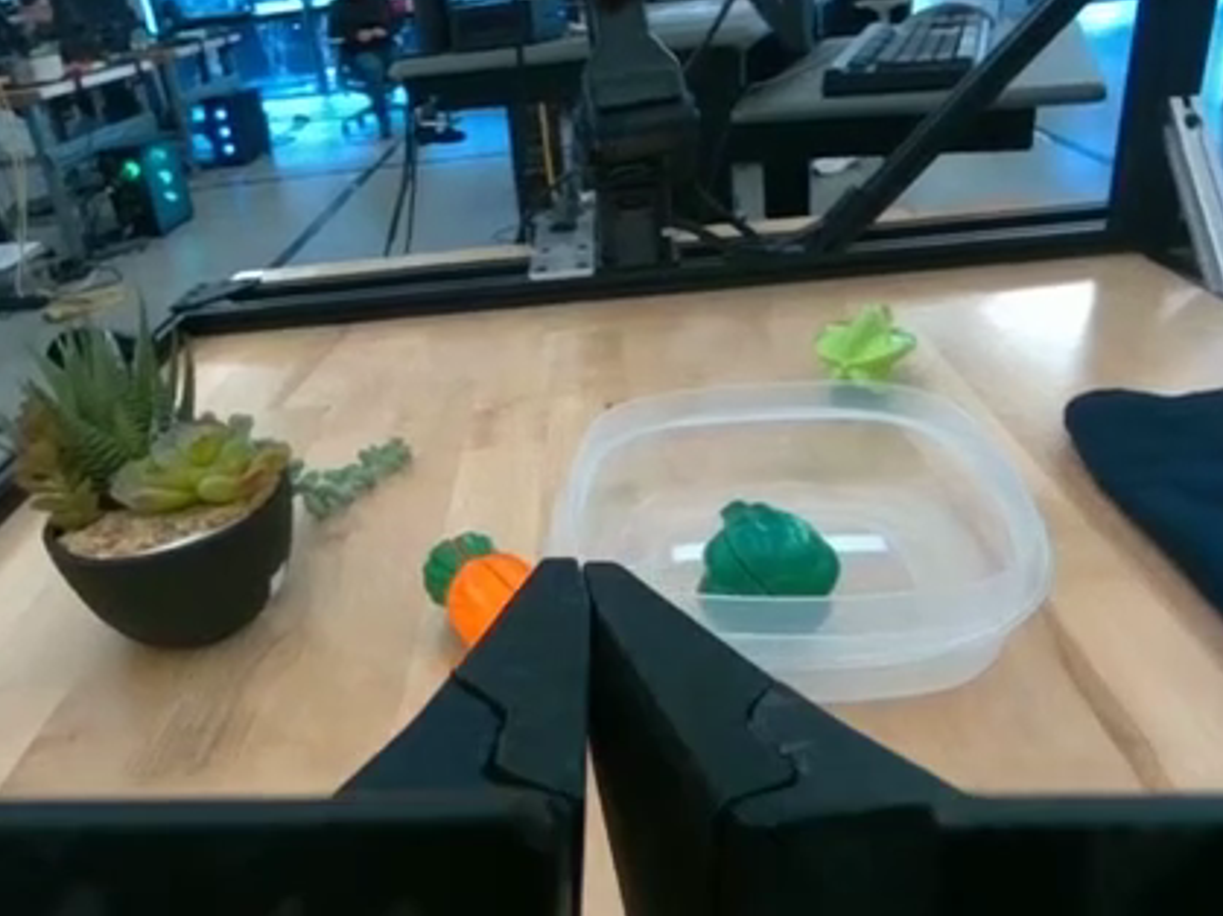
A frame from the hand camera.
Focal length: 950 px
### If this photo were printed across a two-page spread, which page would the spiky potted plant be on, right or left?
Left.

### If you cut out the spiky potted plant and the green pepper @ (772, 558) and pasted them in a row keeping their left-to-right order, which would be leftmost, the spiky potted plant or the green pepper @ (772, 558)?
The spiky potted plant.

